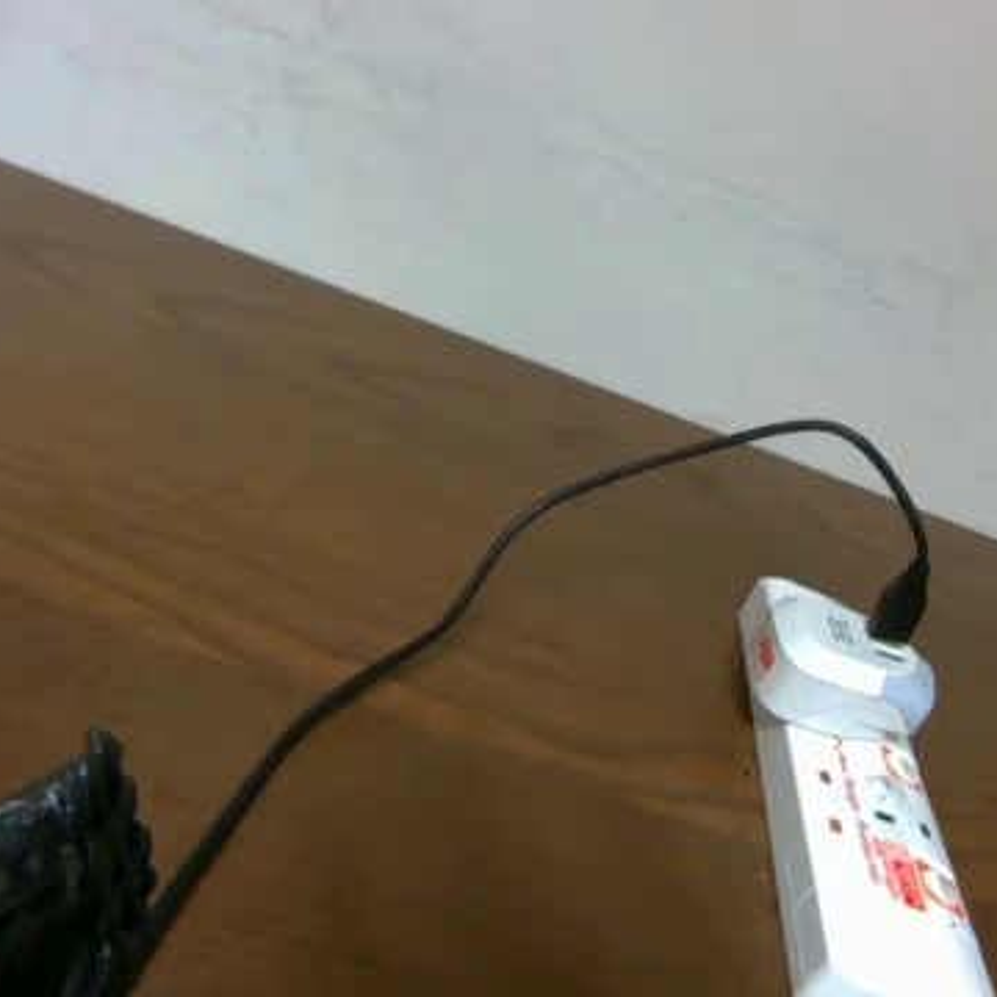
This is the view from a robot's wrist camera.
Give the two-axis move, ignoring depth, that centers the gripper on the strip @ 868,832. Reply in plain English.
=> In the wrist camera view, aligning the jaws with the strip @ 868,832 takes a move of 104 millimetres to the right and 167 millimetres down.
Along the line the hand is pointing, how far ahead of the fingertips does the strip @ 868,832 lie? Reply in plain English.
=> The along-axis distance from the fingertips to the strip @ 868,832 works out to 165 millimetres.
